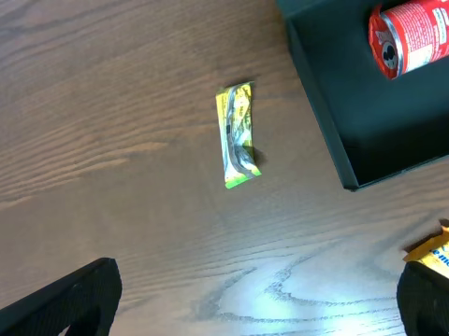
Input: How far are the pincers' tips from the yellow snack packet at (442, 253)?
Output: 0.297 meters
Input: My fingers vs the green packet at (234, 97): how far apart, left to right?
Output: 0.026 meters left
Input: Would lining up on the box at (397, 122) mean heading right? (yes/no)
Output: yes
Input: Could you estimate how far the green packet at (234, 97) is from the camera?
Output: 0.350 meters
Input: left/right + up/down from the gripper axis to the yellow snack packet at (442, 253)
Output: 0.194 meters right, then 0.145 meters down
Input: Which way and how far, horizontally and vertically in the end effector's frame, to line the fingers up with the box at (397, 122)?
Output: 0.161 meters right, then 0.034 meters down
